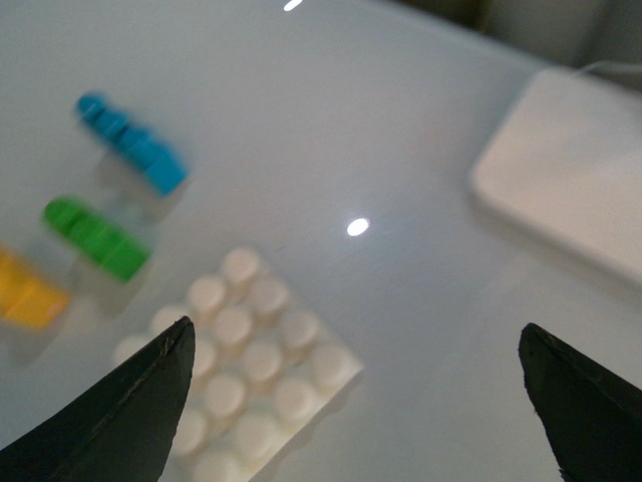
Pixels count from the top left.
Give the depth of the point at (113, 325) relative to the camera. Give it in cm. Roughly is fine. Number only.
31

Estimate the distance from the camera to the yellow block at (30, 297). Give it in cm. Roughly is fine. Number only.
29

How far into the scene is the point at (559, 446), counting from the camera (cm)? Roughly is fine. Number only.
9

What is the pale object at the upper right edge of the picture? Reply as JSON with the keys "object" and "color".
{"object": "flat slab or box with rounded corners", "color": "white"}

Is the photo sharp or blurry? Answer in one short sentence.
The photo is blurry, with the objects on the table out of focus.

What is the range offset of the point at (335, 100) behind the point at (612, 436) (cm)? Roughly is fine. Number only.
36

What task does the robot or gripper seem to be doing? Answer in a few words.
Probably picking up or arranging toy blocks

